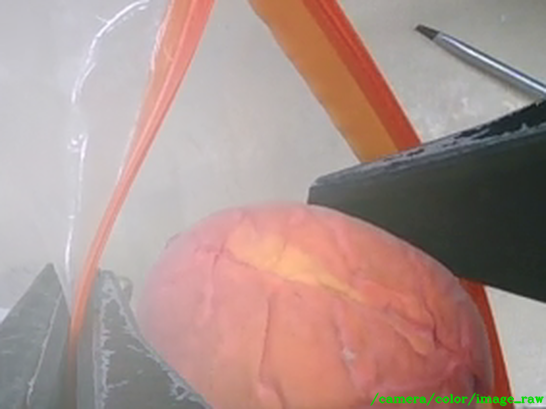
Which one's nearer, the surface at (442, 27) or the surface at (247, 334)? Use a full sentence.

Out of the surface at (442, 27) and the surface at (247, 334), closest to the camera is the surface at (247, 334).

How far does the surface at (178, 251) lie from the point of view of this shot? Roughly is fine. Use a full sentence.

The camera sees the surface at (178, 251) at a depth of 0.17m.

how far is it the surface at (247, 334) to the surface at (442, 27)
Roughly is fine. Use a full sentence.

A string stretched from the surface at (247, 334) to the surface at (442, 27) would measure 0.27m.

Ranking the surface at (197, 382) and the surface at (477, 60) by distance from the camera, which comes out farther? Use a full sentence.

Between the surface at (197, 382) and the surface at (477, 60), the more distant from the lens is the surface at (477, 60).

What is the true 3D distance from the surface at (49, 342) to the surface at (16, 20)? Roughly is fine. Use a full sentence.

A string stretched from the surface at (49, 342) to the surface at (16, 20) would measure 0.28m.

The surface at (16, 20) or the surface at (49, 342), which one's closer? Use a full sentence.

Looking at the surface at (49, 342) and the surface at (16, 20), what sits nearer the lens is the surface at (49, 342).

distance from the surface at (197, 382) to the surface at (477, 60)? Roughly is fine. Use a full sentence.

A string stretched from the surface at (197, 382) to the surface at (477, 60) would measure 0.28m.

